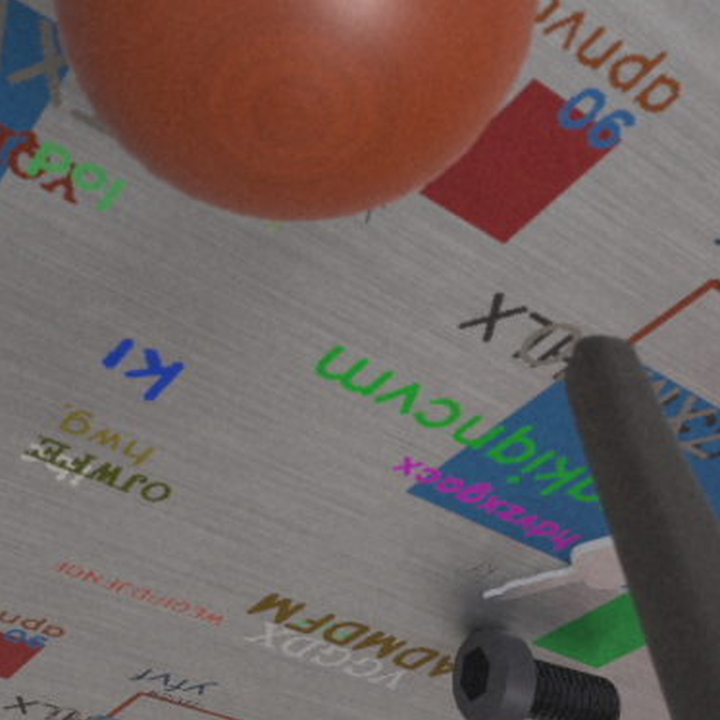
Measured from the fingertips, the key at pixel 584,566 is 216 millimeters away.
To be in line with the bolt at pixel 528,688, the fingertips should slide 81 millimeters to the right.
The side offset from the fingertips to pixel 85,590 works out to 65 millimeters to the left.
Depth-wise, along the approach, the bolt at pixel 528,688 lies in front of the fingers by 55 millimeters.
